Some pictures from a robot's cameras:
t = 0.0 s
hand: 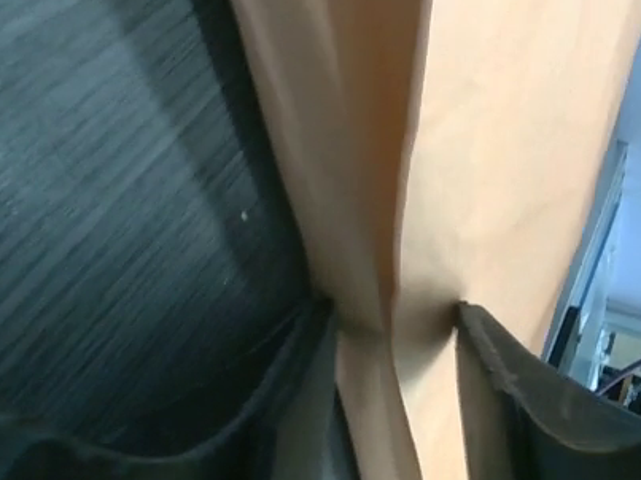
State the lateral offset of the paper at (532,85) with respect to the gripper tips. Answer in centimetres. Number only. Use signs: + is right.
3.7
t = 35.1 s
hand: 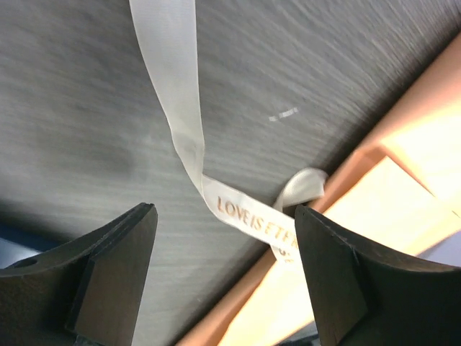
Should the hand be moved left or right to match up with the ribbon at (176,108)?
left
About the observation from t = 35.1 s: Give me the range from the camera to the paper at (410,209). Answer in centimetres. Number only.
25.0
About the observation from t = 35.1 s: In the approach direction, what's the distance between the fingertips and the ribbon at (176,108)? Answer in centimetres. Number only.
3.9
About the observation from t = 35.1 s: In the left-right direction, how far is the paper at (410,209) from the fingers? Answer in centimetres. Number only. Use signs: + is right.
16.4
